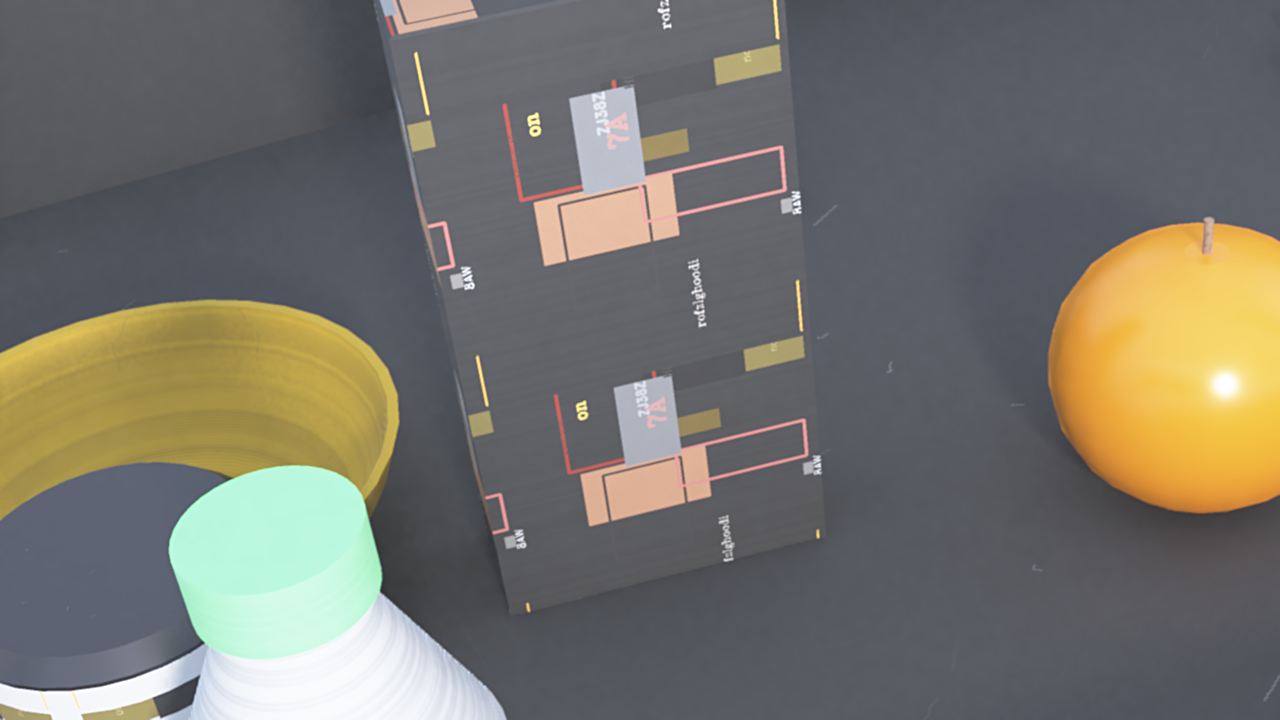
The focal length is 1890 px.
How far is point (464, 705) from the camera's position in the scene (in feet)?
1.019

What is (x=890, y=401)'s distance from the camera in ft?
1.929

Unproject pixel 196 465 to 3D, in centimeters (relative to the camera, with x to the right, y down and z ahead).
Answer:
(-13.8, 3.3, 58.8)

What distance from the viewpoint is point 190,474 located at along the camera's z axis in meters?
0.395

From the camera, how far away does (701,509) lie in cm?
52.3

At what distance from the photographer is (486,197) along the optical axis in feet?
1.487

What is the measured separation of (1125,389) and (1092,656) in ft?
0.229

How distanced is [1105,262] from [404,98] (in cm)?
20.1

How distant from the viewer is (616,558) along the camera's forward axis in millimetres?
525

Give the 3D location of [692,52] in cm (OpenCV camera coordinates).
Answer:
(1.2, -7.2, 44.5)

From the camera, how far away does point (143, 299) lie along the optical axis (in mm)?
689

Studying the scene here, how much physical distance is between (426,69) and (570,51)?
0.034 metres

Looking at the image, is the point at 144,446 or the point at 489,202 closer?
the point at 489,202

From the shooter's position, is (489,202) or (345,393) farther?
(345,393)

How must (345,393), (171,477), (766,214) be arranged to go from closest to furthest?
1. (171,477)
2. (766,214)
3. (345,393)

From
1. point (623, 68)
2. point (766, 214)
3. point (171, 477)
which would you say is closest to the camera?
point (171, 477)

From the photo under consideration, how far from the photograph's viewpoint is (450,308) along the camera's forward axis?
46.8cm

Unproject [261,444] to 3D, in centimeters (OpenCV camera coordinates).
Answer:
(-11.7, 2.6, 58.5)

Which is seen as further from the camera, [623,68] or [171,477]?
[623,68]

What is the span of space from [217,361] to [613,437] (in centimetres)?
15.5

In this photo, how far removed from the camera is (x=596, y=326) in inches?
18.94

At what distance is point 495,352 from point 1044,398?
191 millimetres

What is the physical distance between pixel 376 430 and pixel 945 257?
0.709 ft
